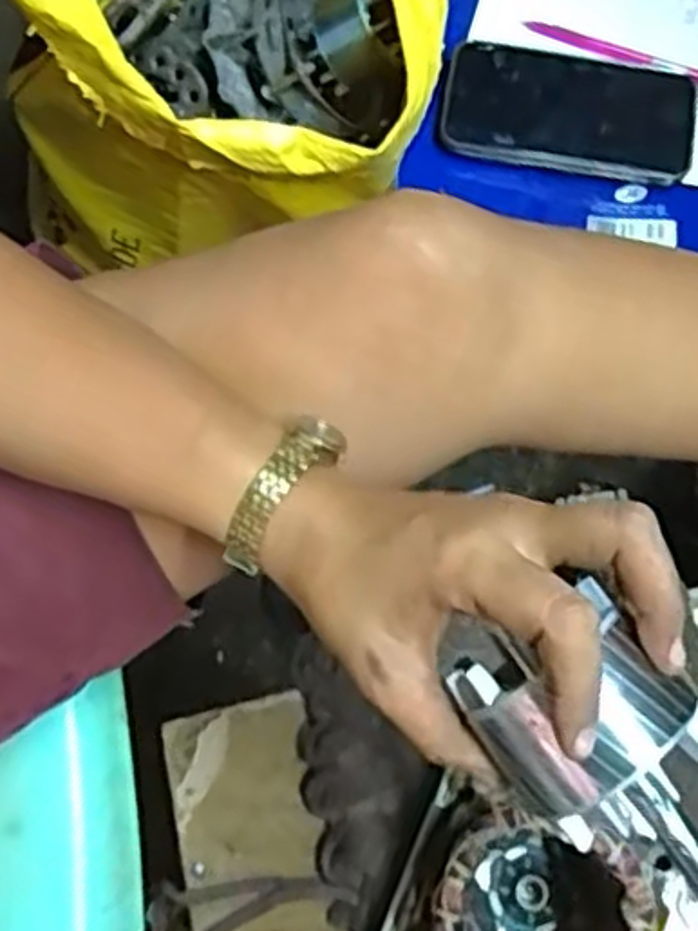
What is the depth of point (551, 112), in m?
0.681
